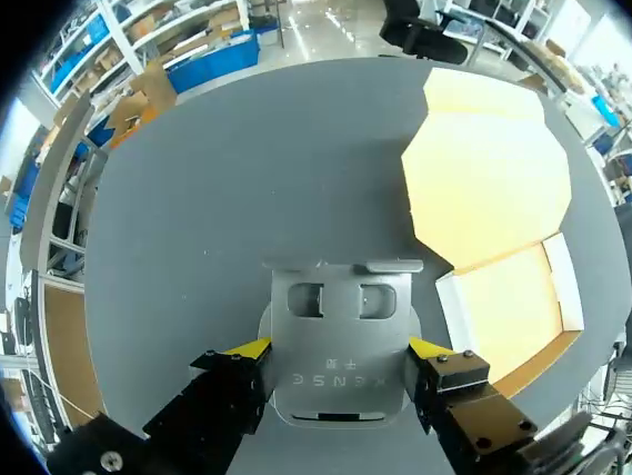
Distance of the metal phone stand at (334, 316) from the lens in m?
Somewhere near 0.092 m.
Is point (296, 278) nearer than 0.047 m to the camera or not?
no
depth from camera for point (340, 62)
Report lengths in m.
The camera is 0.348 m from point (340, 62).
Say the depth of point (212, 81). Report lengths in m.
Roughly 1.586 m from the viewpoint.
Which of these two is further from the camera: point (435, 283), point (323, 288)?
That's point (435, 283).
